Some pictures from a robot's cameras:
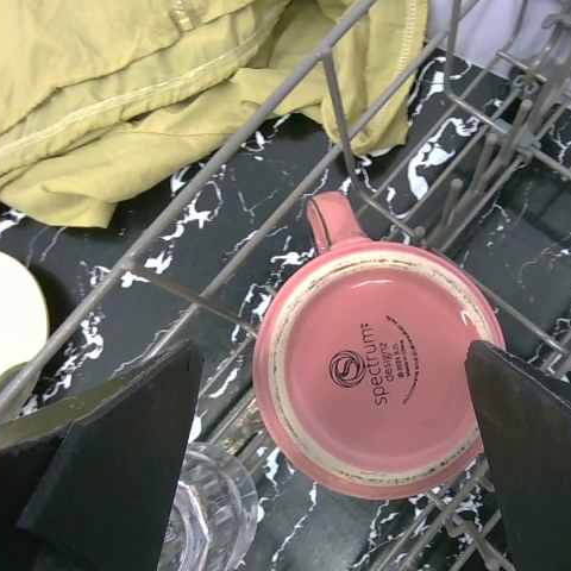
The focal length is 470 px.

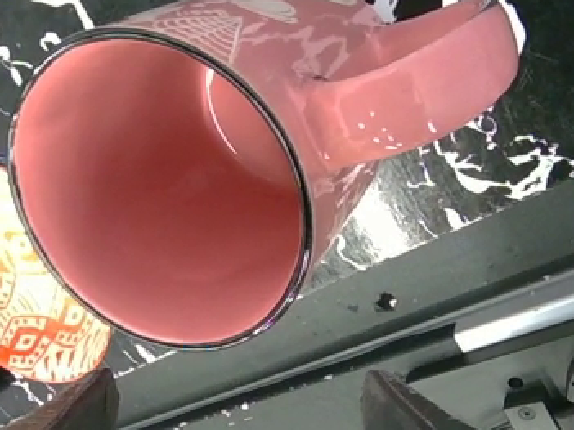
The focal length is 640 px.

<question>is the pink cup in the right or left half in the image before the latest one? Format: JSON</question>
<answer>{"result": "right"}</answer>
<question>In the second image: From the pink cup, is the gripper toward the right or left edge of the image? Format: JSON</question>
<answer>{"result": "right"}</answer>
